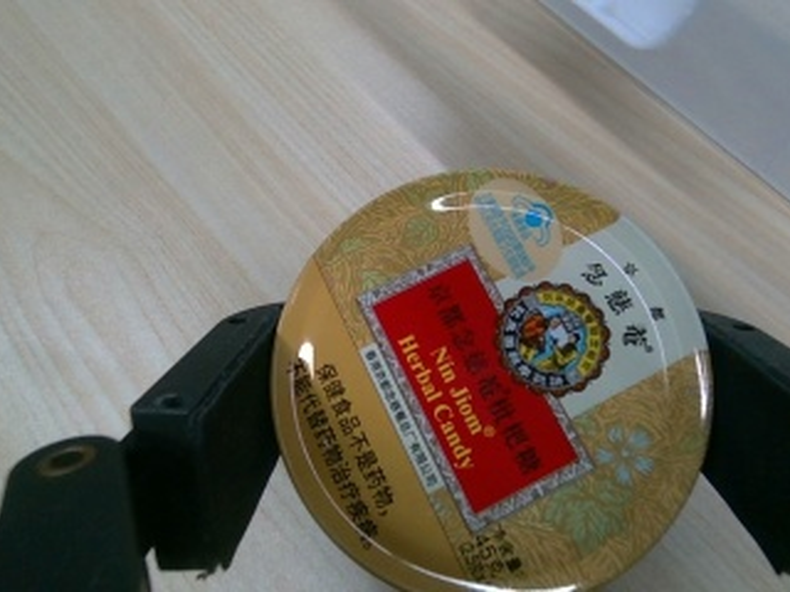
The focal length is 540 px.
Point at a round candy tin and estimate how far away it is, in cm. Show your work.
Pixel: (490, 383)
Edges: (272, 379), (707, 379)
Apparent size = 707 - 272 = 435 px
True size: about 6.4 cm
Depth = focal length * true size / apparent size = 540 * 6.4 / 435 = 7.9 cm
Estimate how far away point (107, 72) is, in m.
0.167
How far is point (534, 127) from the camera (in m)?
0.156
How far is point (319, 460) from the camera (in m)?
0.077
